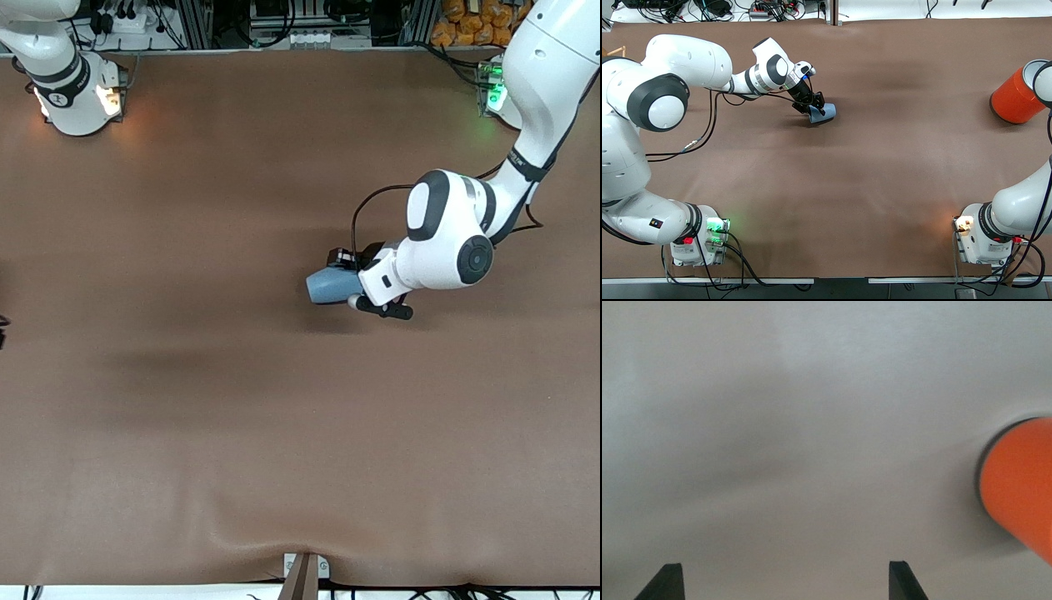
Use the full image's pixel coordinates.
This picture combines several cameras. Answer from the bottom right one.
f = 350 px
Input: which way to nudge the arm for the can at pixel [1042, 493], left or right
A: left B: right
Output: B
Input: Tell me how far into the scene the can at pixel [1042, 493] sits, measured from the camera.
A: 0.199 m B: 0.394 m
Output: B
